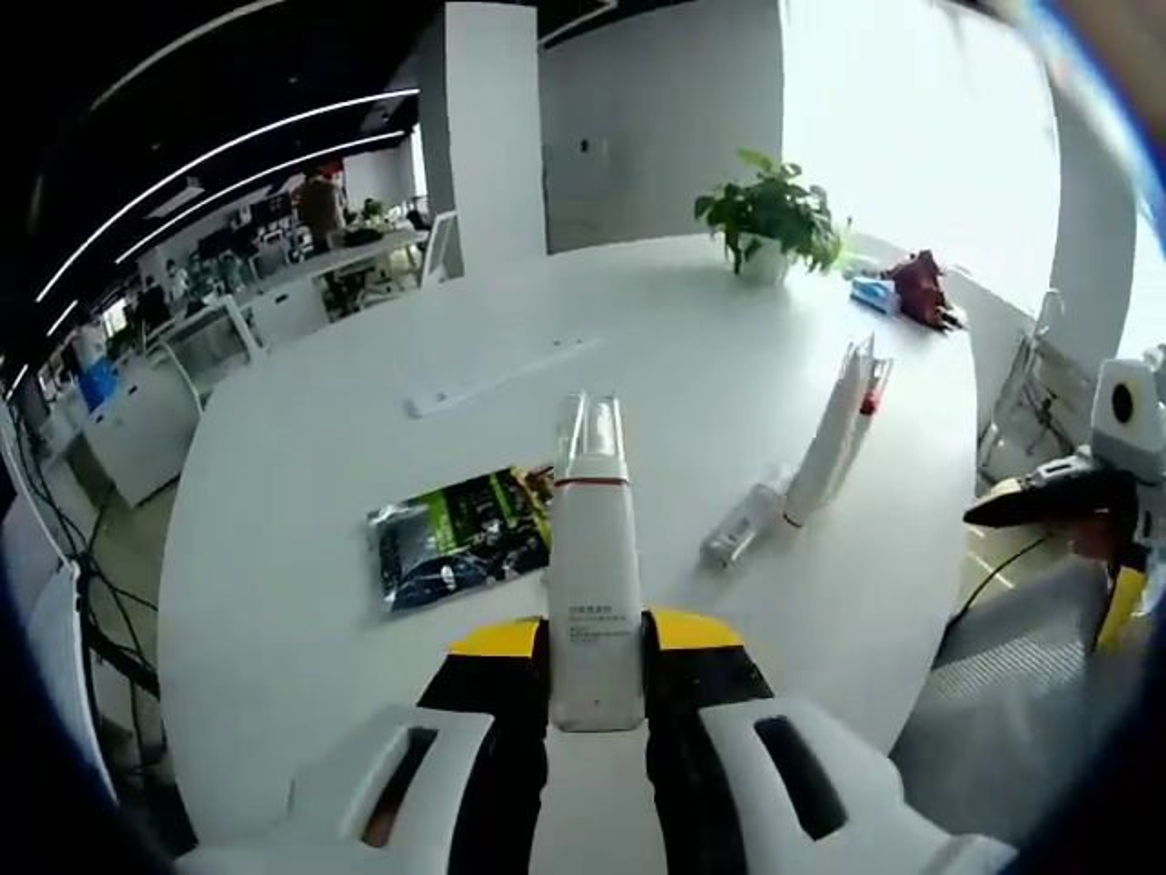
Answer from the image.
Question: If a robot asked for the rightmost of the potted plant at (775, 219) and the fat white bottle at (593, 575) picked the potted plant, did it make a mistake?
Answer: no

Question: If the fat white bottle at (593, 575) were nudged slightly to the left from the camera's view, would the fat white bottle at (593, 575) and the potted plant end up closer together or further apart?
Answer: further apart

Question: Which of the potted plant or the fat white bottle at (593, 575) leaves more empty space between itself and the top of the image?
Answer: the fat white bottle

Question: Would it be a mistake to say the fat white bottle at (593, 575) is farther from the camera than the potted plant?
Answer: yes

